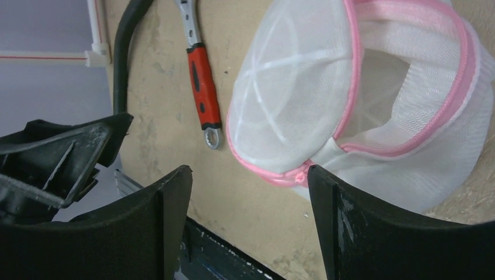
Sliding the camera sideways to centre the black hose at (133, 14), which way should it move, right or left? left
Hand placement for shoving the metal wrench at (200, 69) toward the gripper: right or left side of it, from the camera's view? left
